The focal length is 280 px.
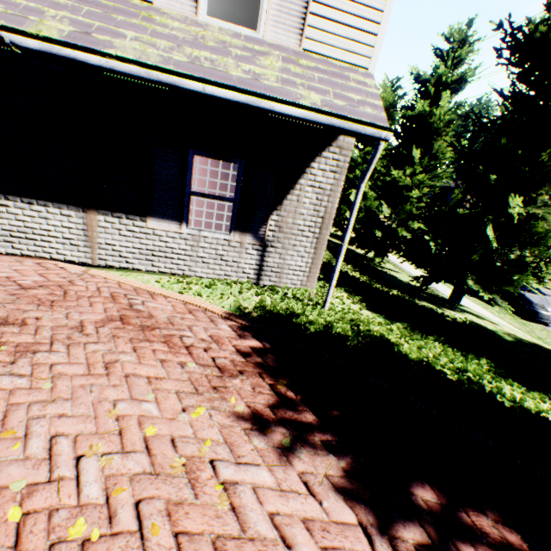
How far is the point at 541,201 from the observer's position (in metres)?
8.34

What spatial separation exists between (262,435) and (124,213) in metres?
4.81

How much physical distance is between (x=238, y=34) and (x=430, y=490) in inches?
257

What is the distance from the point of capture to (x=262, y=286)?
246 inches

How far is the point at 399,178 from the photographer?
1304cm

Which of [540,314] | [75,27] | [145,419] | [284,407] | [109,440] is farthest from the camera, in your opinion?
[540,314]

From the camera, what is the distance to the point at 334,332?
4805 mm

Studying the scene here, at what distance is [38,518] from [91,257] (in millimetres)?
4833

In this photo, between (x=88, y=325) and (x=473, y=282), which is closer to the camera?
(x=88, y=325)

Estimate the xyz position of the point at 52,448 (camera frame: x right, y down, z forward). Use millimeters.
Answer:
(-1810, 1399, 2232)

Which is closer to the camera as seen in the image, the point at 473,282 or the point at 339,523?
the point at 339,523

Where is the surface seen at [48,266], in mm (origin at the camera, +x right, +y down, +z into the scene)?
(-4397, -175, 5340)

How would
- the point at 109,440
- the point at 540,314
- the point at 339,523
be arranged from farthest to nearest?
the point at 540,314, the point at 109,440, the point at 339,523

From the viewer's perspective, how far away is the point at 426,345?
5570 mm

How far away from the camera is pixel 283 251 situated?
6.16 metres

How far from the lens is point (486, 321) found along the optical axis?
869 cm

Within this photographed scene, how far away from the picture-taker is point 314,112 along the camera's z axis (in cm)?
409

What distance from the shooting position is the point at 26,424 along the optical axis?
7.81 ft

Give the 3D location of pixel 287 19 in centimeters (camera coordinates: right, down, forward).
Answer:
(21, -426, 458)

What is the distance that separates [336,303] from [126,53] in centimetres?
554

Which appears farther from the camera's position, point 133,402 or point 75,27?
point 75,27

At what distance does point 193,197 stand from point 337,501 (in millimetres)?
8903

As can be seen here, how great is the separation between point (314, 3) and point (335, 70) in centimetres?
105
